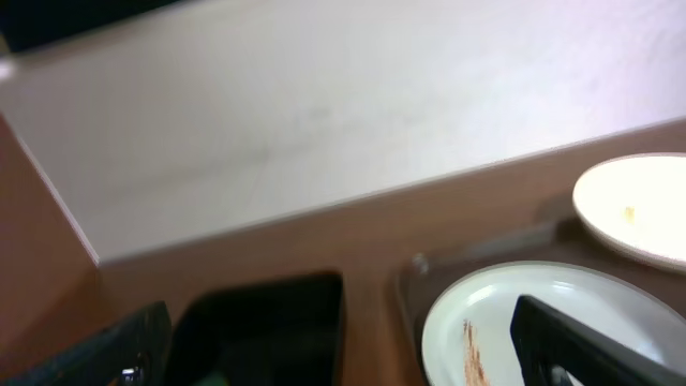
Q1. How far must I translate sideways so my jaws align with the plate at pixel 601,300? A rough figure will do. Tell me briefly.
A1. Looks like 22 cm to the right.

Q2. Project the fingertip-to-plate at pixel 601,300 vector onto the approach axis: how long is it? A rough figure will do. Tell me briefly.
A2. 16 cm more.

